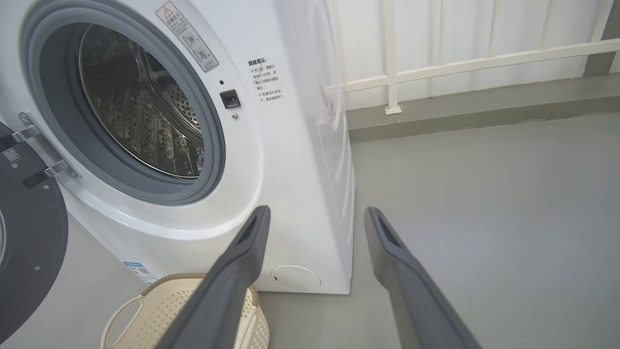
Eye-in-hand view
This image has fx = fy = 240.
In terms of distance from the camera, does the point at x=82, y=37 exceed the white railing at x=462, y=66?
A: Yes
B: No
B: No
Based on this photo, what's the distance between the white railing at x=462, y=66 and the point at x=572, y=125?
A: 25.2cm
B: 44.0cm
B: 44.0cm
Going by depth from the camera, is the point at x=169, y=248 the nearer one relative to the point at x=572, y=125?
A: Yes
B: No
A: Yes
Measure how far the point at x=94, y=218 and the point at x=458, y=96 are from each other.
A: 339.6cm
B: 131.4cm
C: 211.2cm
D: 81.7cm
B: 131.4cm
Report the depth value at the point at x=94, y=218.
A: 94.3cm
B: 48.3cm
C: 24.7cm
B: 48.3cm
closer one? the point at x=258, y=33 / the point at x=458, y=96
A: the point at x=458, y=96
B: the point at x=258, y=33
B: the point at x=258, y=33
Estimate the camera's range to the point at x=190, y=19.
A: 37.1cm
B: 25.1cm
B: 25.1cm
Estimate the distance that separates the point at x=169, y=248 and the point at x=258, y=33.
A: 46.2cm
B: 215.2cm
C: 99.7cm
A: 46.2cm
